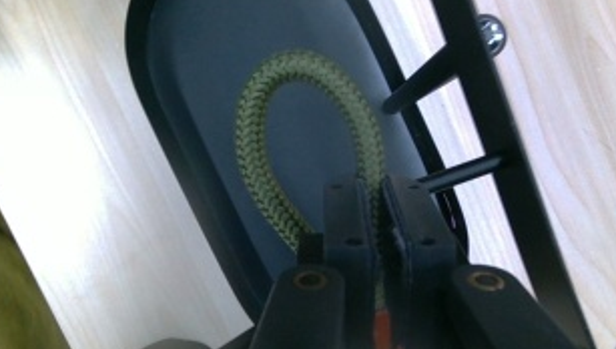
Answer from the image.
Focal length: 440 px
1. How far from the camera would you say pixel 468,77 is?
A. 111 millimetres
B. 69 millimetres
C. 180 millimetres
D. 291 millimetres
A
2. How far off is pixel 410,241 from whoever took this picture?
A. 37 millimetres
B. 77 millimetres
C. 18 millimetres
B
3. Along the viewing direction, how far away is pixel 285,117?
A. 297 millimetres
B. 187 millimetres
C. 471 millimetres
A
